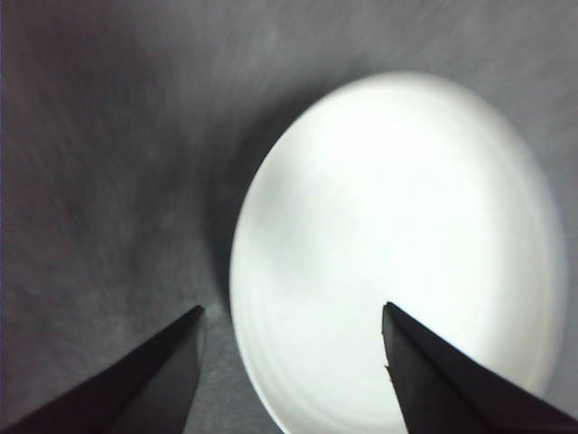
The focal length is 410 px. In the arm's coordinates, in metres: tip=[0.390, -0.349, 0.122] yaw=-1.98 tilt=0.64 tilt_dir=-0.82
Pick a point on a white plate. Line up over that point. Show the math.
White plate: at (400, 193)
Going straight down, the gripper lands at: (252, 313)
Offset right in the image ≈ 0.091 m
Offset up in the image ≈ 0.070 m
Image right, in the arm's axes = (cos(yaw), sin(yaw)) = (cos(-1.98), sin(-1.98)) = (-0.398, -0.917)
Image up, in the arm's axes = (-sin(yaw), cos(yaw)) = (0.917, -0.398)
Move = offset right × image right + offset up × image up = 0.091 × (-0.398, -0.917) + 0.070 × (0.917, -0.398) = (0.028, -0.111) m
New position = tip + move = (0.390, -0.349) + (0.028, -0.111) = (0.418, -0.460) m
Distance to move = √(0.028² + (-0.111)²) = 0.114 m
Lined up to begin with (within 0.02 m)? 0.114 ≥ 0.02, so no
